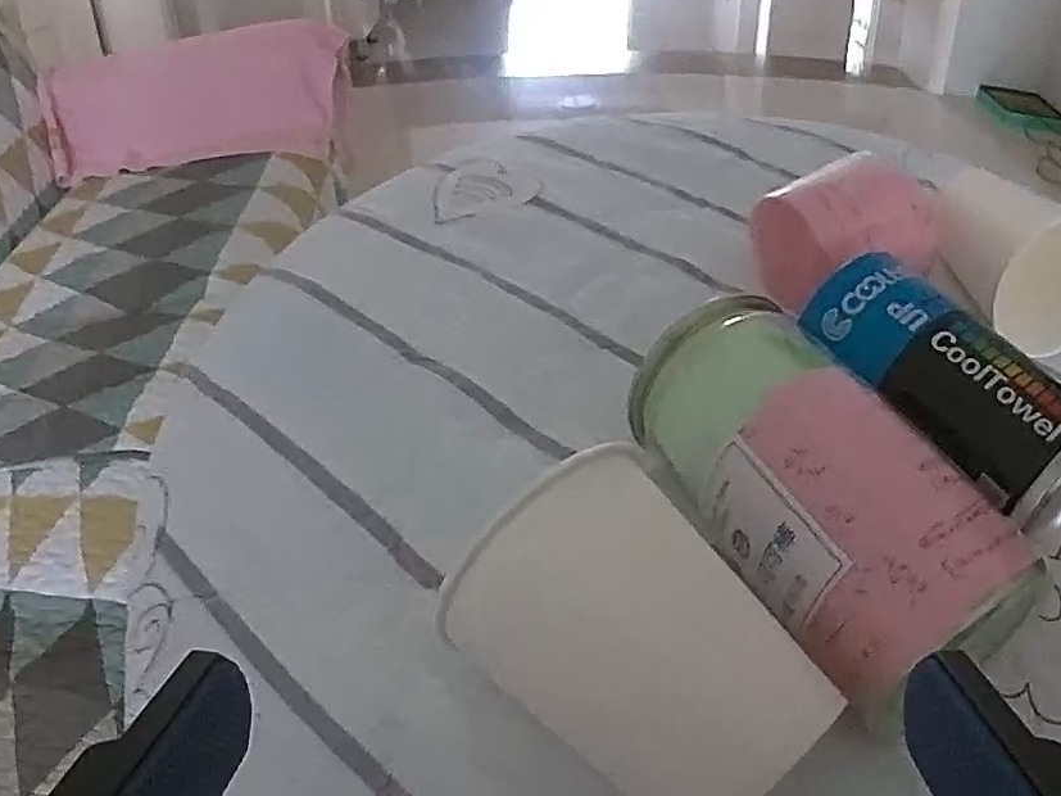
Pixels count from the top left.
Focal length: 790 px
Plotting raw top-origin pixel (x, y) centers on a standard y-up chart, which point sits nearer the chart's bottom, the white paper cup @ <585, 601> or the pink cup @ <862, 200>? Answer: the pink cup
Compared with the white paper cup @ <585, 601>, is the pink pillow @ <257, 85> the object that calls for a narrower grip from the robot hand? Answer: no
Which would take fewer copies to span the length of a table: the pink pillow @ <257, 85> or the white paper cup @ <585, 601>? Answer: the pink pillow
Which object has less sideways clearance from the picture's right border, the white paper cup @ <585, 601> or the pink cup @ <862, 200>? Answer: the pink cup
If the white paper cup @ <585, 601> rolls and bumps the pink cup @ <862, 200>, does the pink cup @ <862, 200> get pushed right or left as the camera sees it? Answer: right
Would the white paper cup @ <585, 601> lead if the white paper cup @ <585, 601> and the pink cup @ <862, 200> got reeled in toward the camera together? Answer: yes
